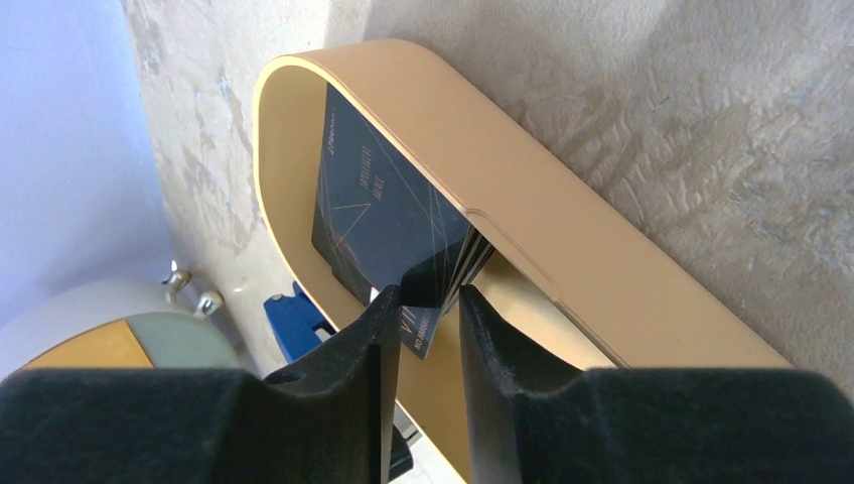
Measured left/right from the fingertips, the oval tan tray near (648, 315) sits 47 mm right.
